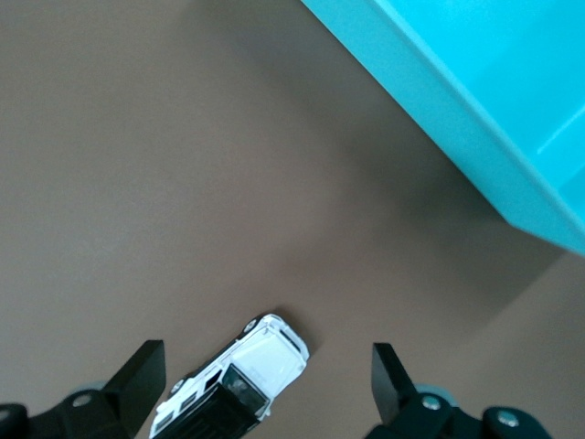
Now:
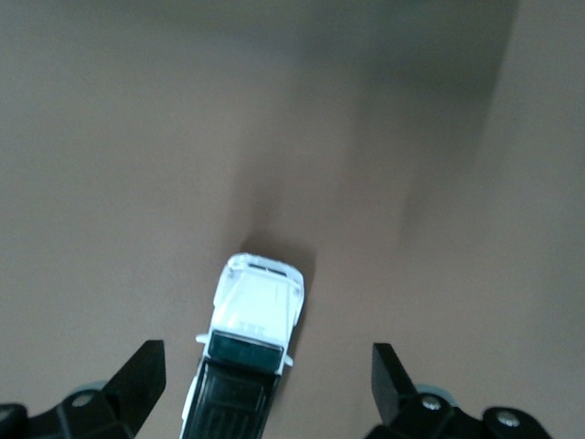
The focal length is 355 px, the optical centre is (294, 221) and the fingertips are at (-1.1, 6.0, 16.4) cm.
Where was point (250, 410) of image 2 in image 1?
[227, 434]
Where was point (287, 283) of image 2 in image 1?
[298, 358]
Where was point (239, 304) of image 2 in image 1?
[259, 354]
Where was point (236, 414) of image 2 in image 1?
[215, 432]
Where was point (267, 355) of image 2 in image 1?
[257, 401]
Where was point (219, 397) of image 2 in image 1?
[212, 414]
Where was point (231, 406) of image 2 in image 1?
[216, 425]
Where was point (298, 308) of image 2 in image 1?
[295, 377]
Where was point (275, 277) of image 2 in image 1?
[292, 349]
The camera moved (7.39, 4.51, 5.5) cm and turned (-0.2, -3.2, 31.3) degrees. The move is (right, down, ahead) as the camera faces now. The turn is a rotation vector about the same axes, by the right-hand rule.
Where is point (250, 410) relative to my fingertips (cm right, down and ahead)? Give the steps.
Match in image 1: (227, 434)
Lens distortion: small
Without the rotation = (227, 434) rotated by (0.2, 3.2, -31.3) degrees = (366, 431)
Parallax in x = 366 - 250 = 116 px
Pixels from centre = 366 - 294 = 72 px
Depth = (focal length * move right - pixels from centre * move ahead) / parallax = (355 * 7.39 - 72 * 5.5) / 116 = (2623.45 - 396) / 116 = 2227.45 / 116 = 19.2 cm
Right of the camera = (x - centre x) * depth / focal length = (250 - 294) * 19.2 / 355 = -2.4 cm
Down from the camera = (y - centre y) * depth / focal length = (410 - 221) * 19.2 / 355 = 10.2 cm
From the fingertips = (right, down, depth) - fingertips = (-2.4, 10.2, 19.2) - (-1.1, 6.0, 16.4) = (-1.3, 4.2, 2.8) cm
Between the fingers? no
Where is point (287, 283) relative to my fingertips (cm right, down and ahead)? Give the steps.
Match in image 1: (298, 358)
Lens distortion: small
Without the rotation = (298, 358) rotated by (0.2, 3.2, -31.3) degrees = (388, 330)
Parallax in x = 388 - 287 = 101 px
Pixels from centre = 388 - 294 = 94 px
Depth = (focal length * move right - pixels from centre * move ahead) / parallax = (355 * 7.39 - 94 * 5.5) / 101 = (2623.45 - 517) / 101 = 2106.45 / 101 = 20.9 cm
Right of the camera = (x - centre x) * depth / focal length = (287 - 294) * 20.9 / 355 = -0.4 cm
Down from the camera = (y - centre y) * depth / focal length = (283 - 221) * 20.9 / 355 = 3.7 cm
From the fingertips = (right, down, depth) - fingertips = (-0.4, 3.7, 20.9) - (-1.1, 6.0, 16.4) = (0.7, -2.3, 4.5) cm
Between the fingers? no
